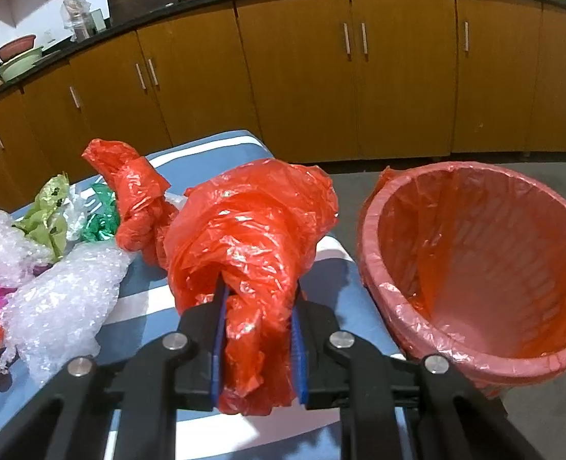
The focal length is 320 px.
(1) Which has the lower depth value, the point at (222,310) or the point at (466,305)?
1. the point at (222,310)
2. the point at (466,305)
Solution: 1.
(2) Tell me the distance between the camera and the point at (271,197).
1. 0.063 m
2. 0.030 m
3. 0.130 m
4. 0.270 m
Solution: 3.
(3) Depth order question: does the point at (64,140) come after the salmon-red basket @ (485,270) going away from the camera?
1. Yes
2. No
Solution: 1.
